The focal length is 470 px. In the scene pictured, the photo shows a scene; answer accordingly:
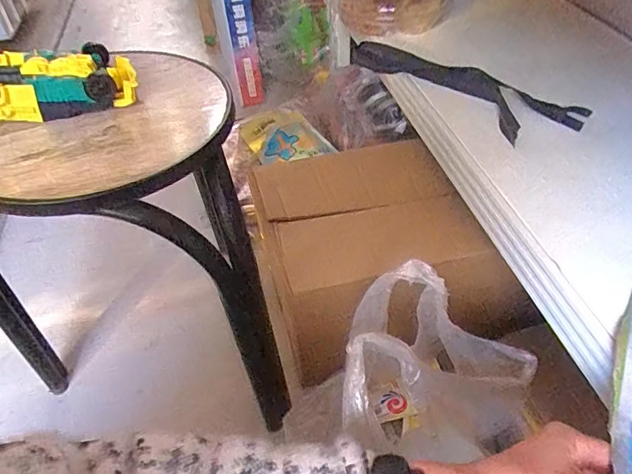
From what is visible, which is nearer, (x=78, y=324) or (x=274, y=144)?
(x=78, y=324)

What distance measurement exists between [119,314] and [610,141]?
2.656 ft

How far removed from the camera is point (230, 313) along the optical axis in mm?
510

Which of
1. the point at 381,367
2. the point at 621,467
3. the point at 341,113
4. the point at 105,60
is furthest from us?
the point at 341,113

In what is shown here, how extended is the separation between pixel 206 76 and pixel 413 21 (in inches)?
16.54

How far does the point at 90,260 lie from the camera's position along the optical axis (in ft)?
3.150

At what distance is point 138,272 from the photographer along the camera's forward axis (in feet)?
3.033

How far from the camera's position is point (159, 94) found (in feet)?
1.669

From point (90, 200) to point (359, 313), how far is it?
0.824 ft

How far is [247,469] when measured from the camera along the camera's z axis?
28.3 cm

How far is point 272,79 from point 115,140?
2.911 ft

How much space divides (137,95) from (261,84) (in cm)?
83.3

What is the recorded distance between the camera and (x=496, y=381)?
46.8 centimetres

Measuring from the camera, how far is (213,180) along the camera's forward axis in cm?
46.7

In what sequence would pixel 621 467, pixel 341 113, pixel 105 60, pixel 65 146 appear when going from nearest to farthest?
1. pixel 621 467
2. pixel 65 146
3. pixel 105 60
4. pixel 341 113

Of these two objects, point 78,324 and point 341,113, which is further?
point 341,113

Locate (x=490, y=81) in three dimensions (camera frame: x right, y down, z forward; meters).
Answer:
(0.232, -0.207, 0.620)

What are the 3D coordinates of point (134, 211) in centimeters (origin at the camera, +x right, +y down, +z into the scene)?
(-16.2, -2.3, 42.0)

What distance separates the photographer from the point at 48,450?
0.842 ft

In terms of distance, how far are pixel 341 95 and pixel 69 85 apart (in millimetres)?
536

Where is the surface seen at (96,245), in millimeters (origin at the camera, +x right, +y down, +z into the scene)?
(-444, 17, 950)

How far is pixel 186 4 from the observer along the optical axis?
1915 millimetres

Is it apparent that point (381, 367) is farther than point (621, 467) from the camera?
Yes
